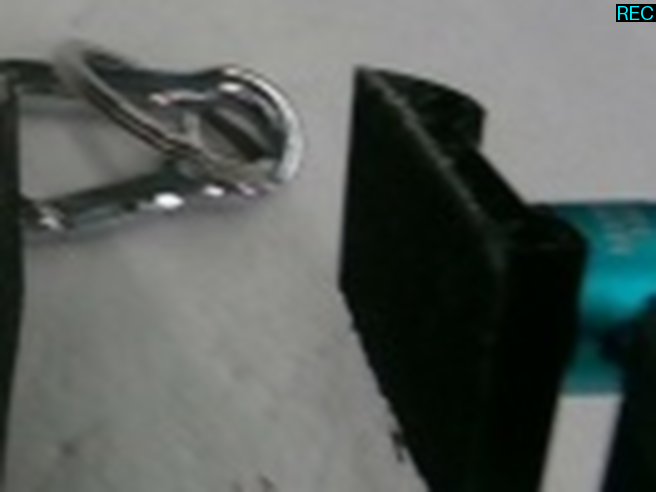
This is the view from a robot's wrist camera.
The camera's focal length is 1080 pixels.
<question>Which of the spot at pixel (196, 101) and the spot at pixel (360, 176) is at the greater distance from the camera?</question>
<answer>the spot at pixel (196, 101)</answer>
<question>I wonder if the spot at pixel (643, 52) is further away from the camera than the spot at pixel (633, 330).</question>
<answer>yep</answer>
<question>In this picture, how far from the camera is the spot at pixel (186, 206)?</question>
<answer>roughly 14.0 cm</answer>
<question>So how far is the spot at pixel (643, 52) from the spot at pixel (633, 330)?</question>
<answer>roughly 12.1 cm</answer>
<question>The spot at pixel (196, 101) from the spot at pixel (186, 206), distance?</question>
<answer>roughly 1.5 cm</answer>
